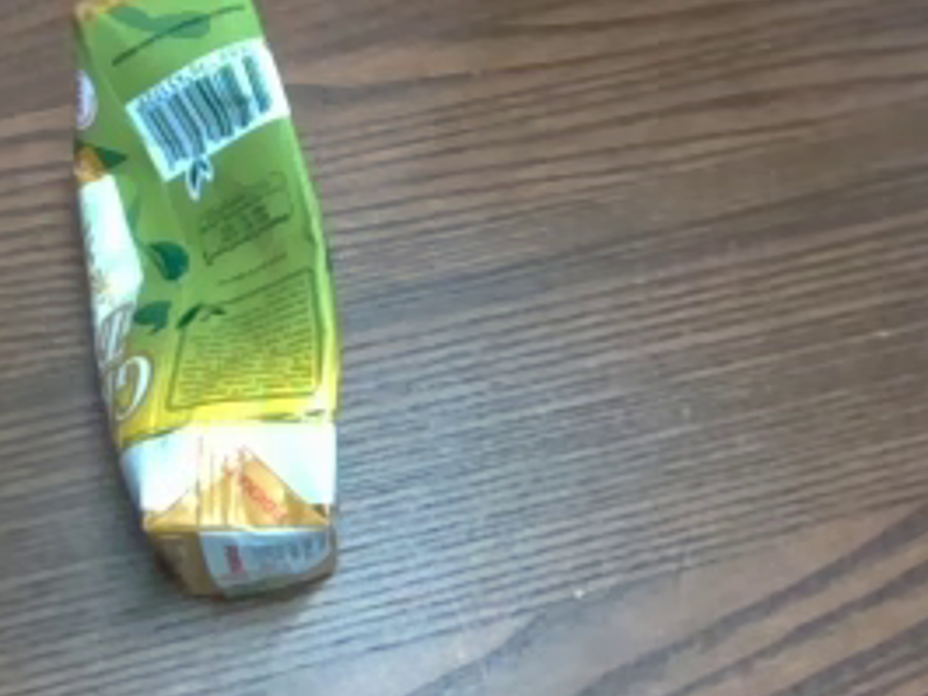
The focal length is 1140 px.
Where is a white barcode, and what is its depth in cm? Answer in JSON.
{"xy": [218, 96], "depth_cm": 23.9}
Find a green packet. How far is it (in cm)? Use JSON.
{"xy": [201, 218], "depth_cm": 24.0}
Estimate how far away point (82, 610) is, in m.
0.269
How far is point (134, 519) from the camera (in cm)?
27.6
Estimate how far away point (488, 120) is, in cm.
31.2
